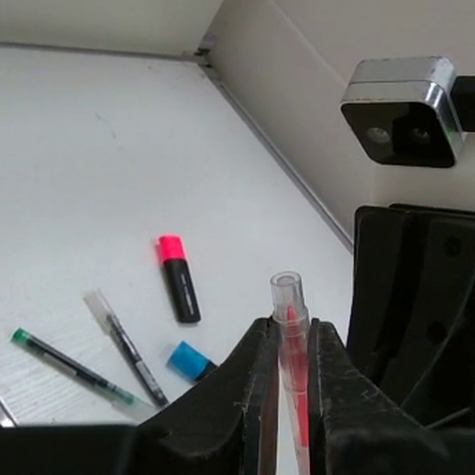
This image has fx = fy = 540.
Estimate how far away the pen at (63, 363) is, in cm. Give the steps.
Physical size ~ 12.4 cm
Opposite edges: (14, 334), (145, 411)
Size in the image = sqrt((145 - 14)**2 + (411 - 334)**2) = 152 px
Depth = focal length * physical size / size in the image = 540 * 12.4 / 152 = 44.1 cm
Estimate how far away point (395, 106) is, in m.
0.198
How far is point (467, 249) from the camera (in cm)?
19.8
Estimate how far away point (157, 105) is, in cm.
75.6
